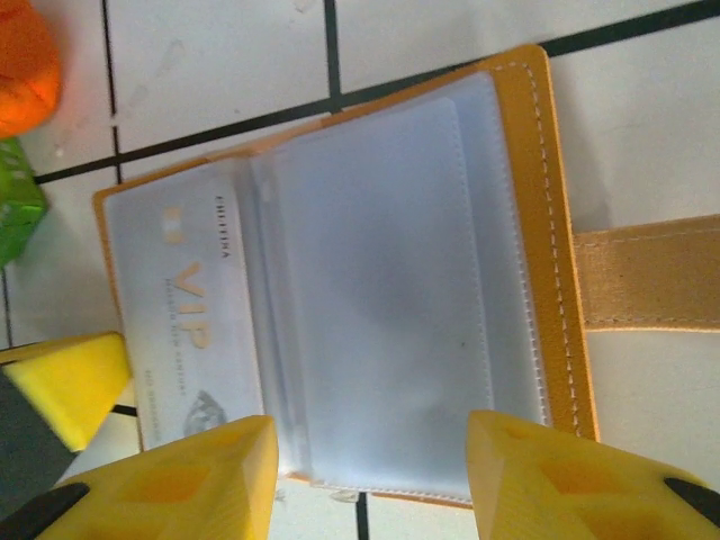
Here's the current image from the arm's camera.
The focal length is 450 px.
Operator: What is the depth value of the clasp strap at pixel (647,276)?
A: 0.154m
B: 0.087m
Robot: B: 0.087m
Operator: distance from camera to the pale VIP card at pixel (187,326)?
A: 0.057m
B: 0.141m
C: 0.090m
D: 0.037m
Robot: B: 0.141m
Operator: How far does the camera sit from the spot at pixel (311,309)?
A: 0.122m
B: 0.240m
Robot: A: 0.122m
Operator: Which sits closer to the camera, the spot at pixel (71,243) or the spot at pixel (610,135), in this frame?
A: the spot at pixel (71,243)
B: the spot at pixel (610,135)
Robot: B: the spot at pixel (610,135)
Operator: How far does the spot at pixel (97,348) lie from the point of view of this shot?
A: 0.305m
B: 0.155m
Robot: B: 0.155m
Operator: how far apart the spot at pixel (699,321) and the clasp strap at pixel (647,276)
A: 0.012m
B: 0.024m
Robot: A: 0.012m
